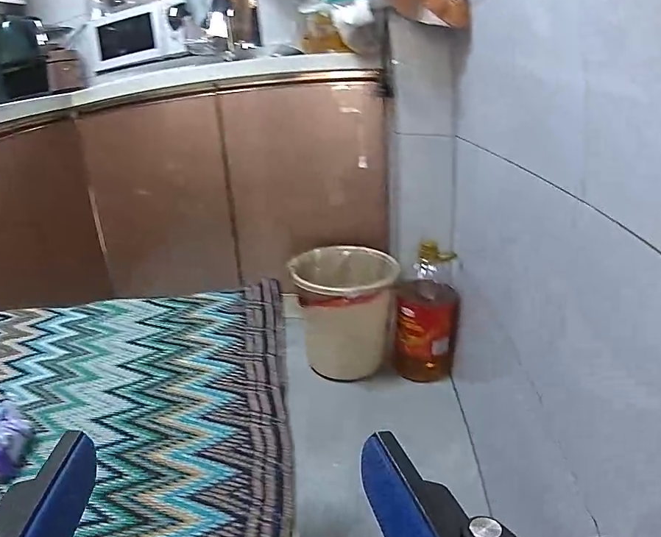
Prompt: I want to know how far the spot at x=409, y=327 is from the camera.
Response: Looks like 1116 mm.

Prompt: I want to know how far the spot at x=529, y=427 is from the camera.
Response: Looks like 661 mm.

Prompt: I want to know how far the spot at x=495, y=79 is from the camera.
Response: Looks like 748 mm.

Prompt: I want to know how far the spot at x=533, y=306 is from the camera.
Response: Looks like 682 mm.

